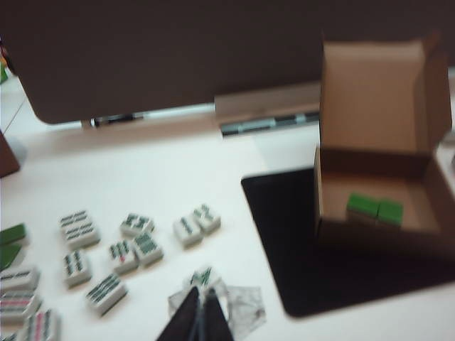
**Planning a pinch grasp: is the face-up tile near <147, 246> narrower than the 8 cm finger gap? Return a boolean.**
true

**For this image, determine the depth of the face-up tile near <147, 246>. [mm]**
Its depth is about 481 mm.

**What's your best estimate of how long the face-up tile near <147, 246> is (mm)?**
47 mm or so.

